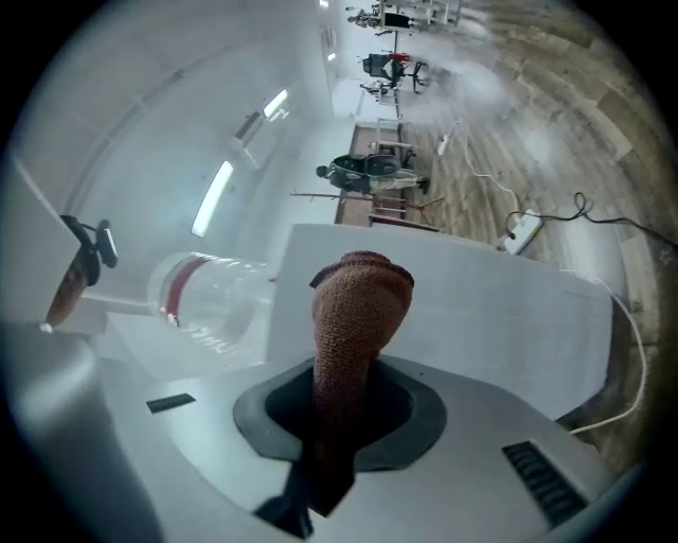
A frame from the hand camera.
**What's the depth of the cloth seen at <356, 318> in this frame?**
About 78 millimeters

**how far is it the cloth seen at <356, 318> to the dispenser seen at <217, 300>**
About 265 millimeters

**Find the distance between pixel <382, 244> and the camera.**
About 174 millimeters

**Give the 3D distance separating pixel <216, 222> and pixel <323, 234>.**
About 2955 millimeters

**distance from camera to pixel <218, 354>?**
About 238 millimeters

